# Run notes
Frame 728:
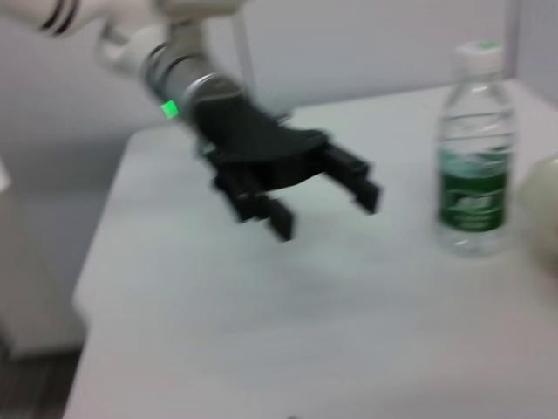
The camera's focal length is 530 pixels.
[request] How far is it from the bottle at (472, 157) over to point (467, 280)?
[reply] 10.2 centimeters.
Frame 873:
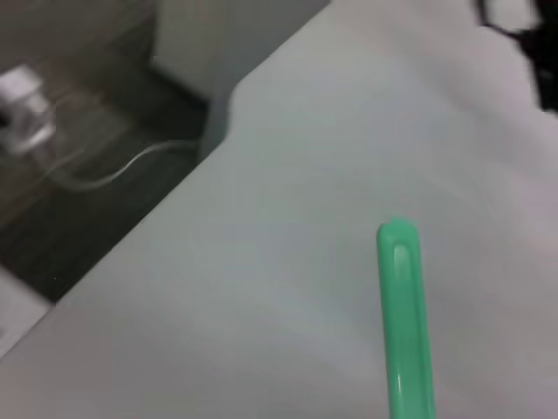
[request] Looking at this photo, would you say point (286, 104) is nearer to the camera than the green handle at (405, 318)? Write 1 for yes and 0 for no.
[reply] 0
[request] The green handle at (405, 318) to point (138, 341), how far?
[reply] 15.0 centimeters.
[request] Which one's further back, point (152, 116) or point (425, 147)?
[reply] Point (152, 116).
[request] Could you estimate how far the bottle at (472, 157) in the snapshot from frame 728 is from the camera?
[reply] 41.5 centimeters.
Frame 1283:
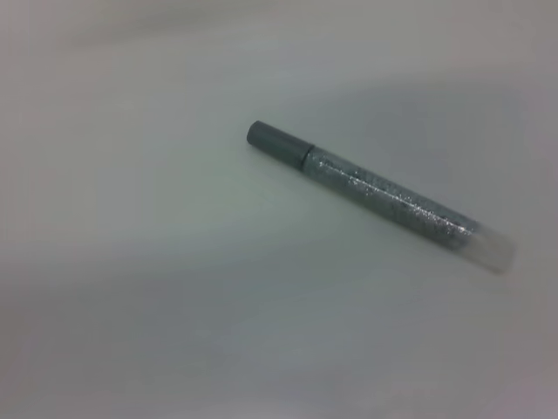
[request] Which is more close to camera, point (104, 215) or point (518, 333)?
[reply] Point (518, 333).
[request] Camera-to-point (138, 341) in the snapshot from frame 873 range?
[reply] 26.1 centimeters.
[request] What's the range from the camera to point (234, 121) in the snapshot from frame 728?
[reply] 39.6 centimeters.
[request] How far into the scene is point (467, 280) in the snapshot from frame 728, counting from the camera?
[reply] 43.9 centimeters.
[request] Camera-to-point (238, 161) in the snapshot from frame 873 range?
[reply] 34.4 centimeters.
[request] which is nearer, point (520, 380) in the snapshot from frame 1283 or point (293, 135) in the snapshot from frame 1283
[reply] Point (520, 380) in the snapshot from frame 1283.
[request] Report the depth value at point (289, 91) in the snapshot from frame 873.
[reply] 39.7 centimeters.
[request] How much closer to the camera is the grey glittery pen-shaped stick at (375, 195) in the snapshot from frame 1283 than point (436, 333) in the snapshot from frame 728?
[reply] 15.9 centimeters.
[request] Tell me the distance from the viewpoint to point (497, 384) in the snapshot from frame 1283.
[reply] 20.4 centimeters.
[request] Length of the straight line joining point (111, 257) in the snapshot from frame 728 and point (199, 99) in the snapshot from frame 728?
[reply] 20.8 centimeters.
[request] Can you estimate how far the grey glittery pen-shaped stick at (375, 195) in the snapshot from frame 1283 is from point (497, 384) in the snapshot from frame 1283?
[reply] 9.0 centimeters.
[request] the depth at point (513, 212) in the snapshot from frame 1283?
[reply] 23.6 centimeters.
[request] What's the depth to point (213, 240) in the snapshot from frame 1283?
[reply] 24.1 centimeters.
